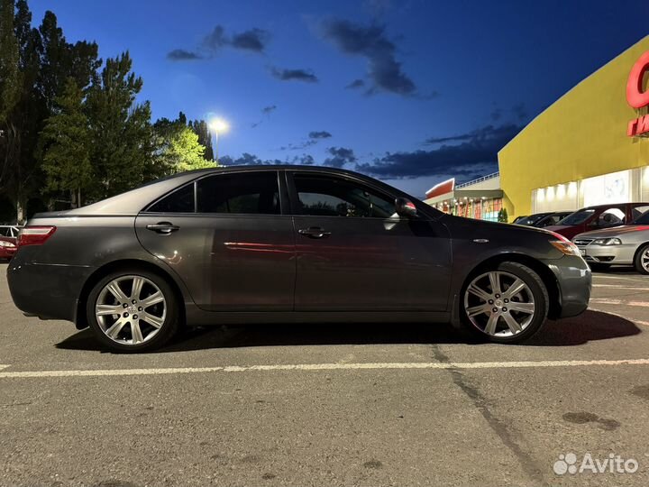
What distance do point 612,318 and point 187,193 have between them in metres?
4.94

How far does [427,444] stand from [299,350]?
201 centimetres

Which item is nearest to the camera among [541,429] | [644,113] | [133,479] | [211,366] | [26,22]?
[133,479]

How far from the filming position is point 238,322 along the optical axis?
4.39 meters

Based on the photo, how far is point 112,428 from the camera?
2.88 metres

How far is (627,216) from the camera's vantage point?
514 inches

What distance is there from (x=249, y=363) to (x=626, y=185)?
1087 inches

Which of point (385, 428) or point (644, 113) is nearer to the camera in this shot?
point (385, 428)

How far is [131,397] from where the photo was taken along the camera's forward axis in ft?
11.0

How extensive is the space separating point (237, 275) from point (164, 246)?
0.68 metres

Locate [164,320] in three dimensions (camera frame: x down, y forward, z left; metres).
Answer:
(0.67, 4.36, 1.40)

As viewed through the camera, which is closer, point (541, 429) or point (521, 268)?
point (541, 429)

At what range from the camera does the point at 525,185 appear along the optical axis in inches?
1634

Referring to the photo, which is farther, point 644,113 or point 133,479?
point 644,113

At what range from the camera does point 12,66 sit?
29484mm

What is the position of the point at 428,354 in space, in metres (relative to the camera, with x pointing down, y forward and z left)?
(0.97, 4.34, -0.90)

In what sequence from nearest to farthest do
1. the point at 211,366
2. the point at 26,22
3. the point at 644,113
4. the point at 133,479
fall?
the point at 133,479 < the point at 211,366 < the point at 644,113 < the point at 26,22

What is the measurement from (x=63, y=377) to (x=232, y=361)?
127 cm

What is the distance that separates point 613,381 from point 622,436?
998 millimetres

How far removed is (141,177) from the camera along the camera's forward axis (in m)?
32.4

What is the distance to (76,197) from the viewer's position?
32781 mm

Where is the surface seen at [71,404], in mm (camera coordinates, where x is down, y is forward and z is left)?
(1045, 3244, 1642)

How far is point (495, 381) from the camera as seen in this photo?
11.9ft
